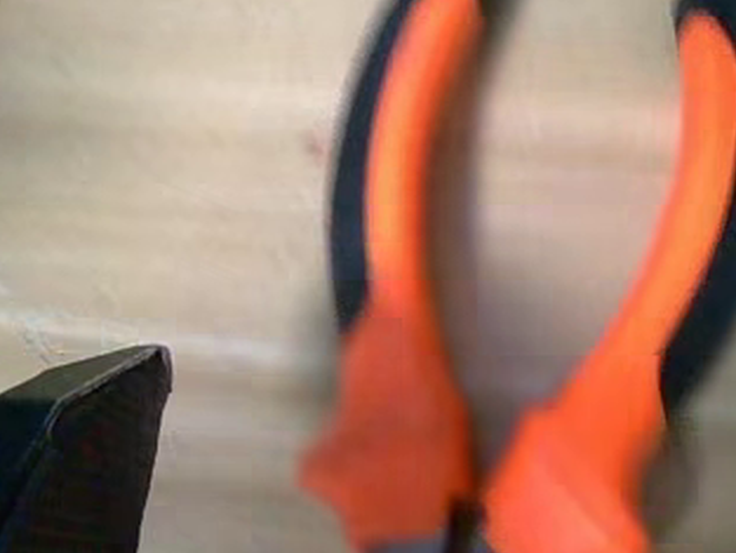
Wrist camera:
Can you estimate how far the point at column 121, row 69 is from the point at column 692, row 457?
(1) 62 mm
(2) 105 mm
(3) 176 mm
(2) 105 mm
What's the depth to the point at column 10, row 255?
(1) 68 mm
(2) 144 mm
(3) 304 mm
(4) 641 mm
(2) 144 mm
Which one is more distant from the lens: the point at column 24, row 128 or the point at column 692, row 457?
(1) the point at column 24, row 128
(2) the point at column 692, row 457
(1) the point at column 24, row 128
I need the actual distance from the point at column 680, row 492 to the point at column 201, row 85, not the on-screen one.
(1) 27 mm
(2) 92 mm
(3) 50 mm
(2) 92 mm
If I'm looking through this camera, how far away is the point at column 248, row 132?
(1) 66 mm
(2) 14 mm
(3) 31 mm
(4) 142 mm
(4) 142 mm
